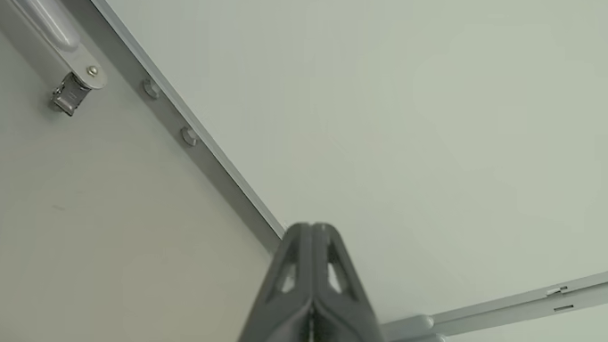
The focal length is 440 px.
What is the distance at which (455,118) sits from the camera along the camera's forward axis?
0.630 metres

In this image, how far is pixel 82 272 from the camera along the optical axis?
51.7 cm

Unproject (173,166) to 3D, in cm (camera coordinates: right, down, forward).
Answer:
(-21.4, -0.7, 72.3)

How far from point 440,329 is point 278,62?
62.0cm

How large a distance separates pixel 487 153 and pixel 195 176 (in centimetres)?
46.9

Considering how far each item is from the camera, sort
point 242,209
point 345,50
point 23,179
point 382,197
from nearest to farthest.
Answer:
point 23,179 → point 345,50 → point 382,197 → point 242,209

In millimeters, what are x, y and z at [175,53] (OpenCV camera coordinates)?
(-185, -169, 650)

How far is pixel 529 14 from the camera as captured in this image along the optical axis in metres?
0.541

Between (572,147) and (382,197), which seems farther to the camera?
(382,197)

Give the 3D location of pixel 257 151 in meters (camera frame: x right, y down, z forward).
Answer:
(-0.075, -0.030, 0.718)

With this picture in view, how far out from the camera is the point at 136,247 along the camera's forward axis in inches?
23.43

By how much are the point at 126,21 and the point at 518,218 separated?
665 mm

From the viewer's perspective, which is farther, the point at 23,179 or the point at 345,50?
the point at 345,50

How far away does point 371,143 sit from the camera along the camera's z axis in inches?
26.58

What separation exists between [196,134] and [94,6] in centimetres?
24.3

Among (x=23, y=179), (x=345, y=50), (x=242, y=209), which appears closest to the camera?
(x=23, y=179)

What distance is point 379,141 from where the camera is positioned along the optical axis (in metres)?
0.669

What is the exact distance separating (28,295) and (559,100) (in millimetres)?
688

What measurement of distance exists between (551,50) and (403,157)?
235 millimetres

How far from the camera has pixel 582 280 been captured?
745 mm

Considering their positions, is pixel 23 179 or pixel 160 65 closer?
pixel 23 179

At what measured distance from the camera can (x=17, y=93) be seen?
543 millimetres

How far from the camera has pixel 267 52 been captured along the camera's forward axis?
0.626m
